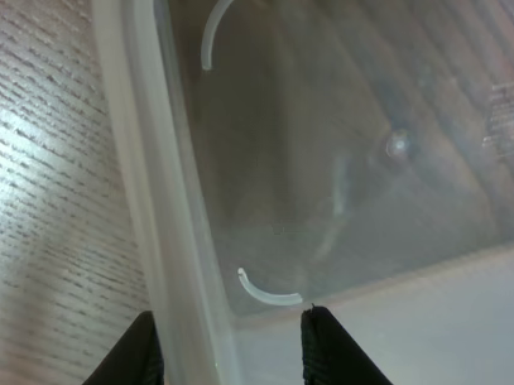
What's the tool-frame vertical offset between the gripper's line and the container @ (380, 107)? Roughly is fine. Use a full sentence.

Relative to where the jaws point in the wrist view, the container is 3 cm up.

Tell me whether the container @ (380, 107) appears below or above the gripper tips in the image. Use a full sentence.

In the image, the container @ (380, 107) is above the gripper tips.

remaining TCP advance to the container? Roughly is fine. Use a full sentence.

Moving straight along its axis, the tool tip reaches the level of the container after 9 cm.

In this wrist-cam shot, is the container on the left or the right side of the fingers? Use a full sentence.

For alignment with the container, the direction of travel is right.

